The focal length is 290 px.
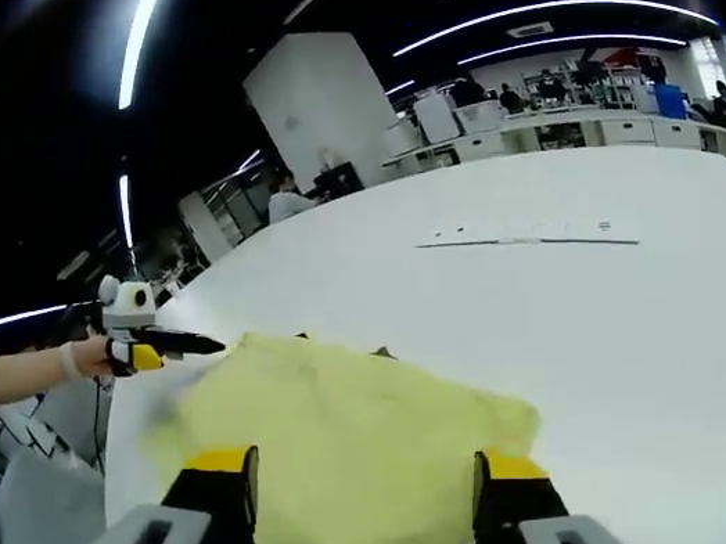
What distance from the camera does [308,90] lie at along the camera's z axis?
2511 millimetres

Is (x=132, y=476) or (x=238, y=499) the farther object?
(x=132, y=476)

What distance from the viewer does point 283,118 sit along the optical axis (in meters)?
2.842

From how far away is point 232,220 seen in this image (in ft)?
17.533

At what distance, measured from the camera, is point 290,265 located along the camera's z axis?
0.642m

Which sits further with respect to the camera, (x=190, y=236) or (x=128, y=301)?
(x=190, y=236)

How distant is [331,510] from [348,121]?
301.1 cm

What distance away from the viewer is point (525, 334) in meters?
0.191

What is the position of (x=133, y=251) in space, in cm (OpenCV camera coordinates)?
(-433.0, -57.1, 433.0)

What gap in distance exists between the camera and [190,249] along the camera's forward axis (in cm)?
504.1

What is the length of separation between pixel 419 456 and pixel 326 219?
2.759ft

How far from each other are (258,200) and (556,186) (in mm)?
5515

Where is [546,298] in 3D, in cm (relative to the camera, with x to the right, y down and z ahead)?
(15.4, 1.7, 21.1)

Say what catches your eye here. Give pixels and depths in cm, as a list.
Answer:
- sheet [345,465]: 14.3 cm

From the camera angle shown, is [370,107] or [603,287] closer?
[603,287]

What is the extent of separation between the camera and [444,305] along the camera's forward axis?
0.269m

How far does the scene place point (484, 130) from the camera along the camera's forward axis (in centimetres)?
184.1

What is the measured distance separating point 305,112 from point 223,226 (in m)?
3.482
